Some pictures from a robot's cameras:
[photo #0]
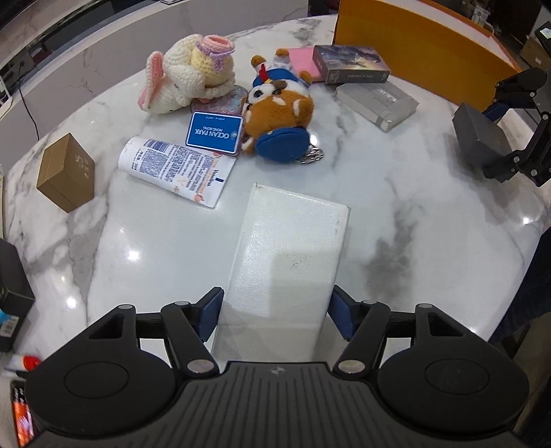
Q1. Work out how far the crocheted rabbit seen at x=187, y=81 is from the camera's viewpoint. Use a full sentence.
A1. In this image, the depth of the crocheted rabbit seen at x=187, y=81 is roughly 19.2 centimetres.

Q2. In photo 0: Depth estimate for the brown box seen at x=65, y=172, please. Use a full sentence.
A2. The distance from the camera to the brown box seen at x=65, y=172 is 17.5 centimetres.

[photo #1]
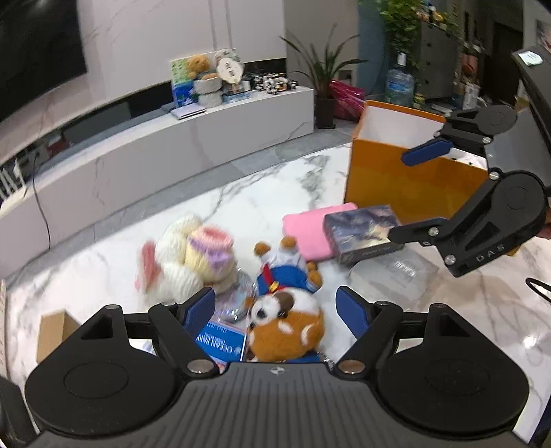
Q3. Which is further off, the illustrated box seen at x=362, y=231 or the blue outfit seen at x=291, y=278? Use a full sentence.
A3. Out of the illustrated box seen at x=362, y=231 and the blue outfit seen at x=291, y=278, the one further from the camera is the illustrated box.

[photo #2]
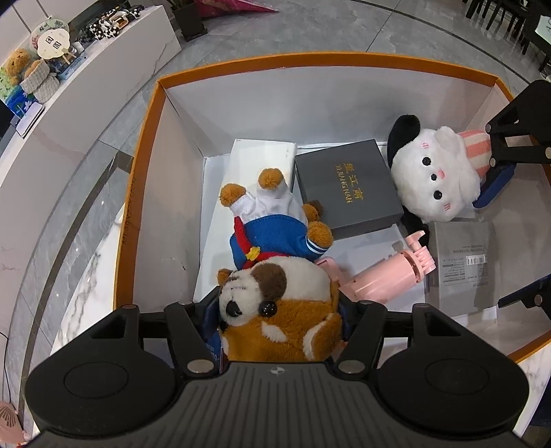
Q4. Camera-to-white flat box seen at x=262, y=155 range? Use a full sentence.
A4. The white flat box seen at x=262, y=155 has a depth from the camera of 19.9 centimetres.

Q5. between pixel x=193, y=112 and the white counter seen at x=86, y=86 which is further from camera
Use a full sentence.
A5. Depth comparison of pixel x=193, y=112 and the white counter seen at x=86, y=86: the farther is the white counter seen at x=86, y=86.

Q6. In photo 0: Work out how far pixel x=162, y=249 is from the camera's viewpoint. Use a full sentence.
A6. The distance from the camera to pixel x=162, y=249 is 20.0 centimetres.

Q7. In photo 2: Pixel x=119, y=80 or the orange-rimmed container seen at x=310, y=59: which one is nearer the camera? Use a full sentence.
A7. When pixel x=119, y=80 and the orange-rimmed container seen at x=310, y=59 are compared by distance to the camera, the closer is the orange-rimmed container seen at x=310, y=59.

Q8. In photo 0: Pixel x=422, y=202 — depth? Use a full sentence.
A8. The image puts pixel x=422, y=202 at a depth of 21.4 centimetres.

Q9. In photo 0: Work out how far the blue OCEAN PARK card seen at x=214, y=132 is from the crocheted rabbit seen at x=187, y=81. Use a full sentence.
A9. A string stretched from the blue OCEAN PARK card seen at x=214, y=132 to the crocheted rabbit seen at x=187, y=81 would measure 5.7 centimetres.

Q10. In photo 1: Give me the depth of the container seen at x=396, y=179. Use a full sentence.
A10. From the lens, the container seen at x=396, y=179 is about 27.6 centimetres away.

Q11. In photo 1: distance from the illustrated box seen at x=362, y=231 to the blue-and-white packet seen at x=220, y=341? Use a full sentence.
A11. The distance separating the illustrated box seen at x=362, y=231 and the blue-and-white packet seen at x=220, y=341 is roughly 18.1 centimetres.

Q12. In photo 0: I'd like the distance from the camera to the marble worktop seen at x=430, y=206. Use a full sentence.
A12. The distance from the camera to the marble worktop seen at x=430, y=206 is 21.3 centimetres.

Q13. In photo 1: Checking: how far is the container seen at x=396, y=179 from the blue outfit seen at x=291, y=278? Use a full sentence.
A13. The Euclidean distance from the container seen at x=396, y=179 to the blue outfit seen at x=291, y=278 measures 17.5 centimetres.

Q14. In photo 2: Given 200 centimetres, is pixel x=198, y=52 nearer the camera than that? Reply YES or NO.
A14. YES

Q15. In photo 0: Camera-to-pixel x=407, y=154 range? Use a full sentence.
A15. Pixel x=407, y=154 has a depth from the camera of 23.5 centimetres.

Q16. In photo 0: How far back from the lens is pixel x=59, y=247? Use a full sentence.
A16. Pixel x=59, y=247 lies at roughly 19.9 centimetres from the camera.

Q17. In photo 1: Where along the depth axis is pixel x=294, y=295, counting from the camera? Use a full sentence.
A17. The distance from the camera to pixel x=294, y=295 is 19.5 centimetres.

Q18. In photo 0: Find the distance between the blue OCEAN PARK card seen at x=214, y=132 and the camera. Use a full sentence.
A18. The blue OCEAN PARK card seen at x=214, y=132 is at a depth of 22.6 centimetres.

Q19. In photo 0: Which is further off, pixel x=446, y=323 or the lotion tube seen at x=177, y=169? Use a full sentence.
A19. Comparing how far pixel x=446, y=323 and the lotion tube seen at x=177, y=169 are from the camera, the farther is the lotion tube seen at x=177, y=169.

